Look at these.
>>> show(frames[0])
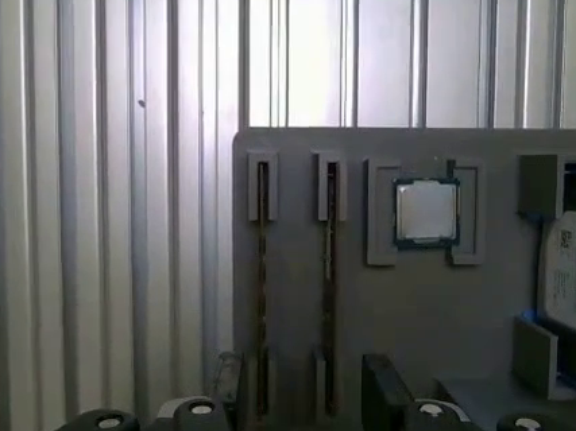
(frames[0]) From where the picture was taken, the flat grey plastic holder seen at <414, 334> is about 0.305 meters away.
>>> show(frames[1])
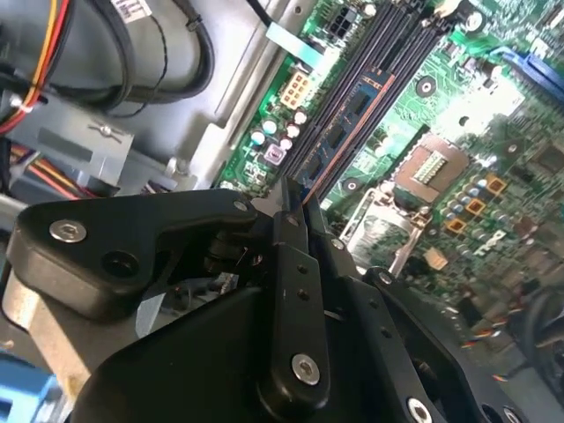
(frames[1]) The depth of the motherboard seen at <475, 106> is 0.212 meters.
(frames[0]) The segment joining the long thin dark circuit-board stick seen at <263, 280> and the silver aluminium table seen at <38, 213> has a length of 0.133 meters.
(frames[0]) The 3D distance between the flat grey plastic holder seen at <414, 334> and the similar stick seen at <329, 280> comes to 0.058 meters.
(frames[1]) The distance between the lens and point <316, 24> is 0.187 meters.
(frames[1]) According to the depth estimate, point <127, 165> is 0.213 meters from the camera.
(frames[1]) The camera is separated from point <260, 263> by 0.105 meters.
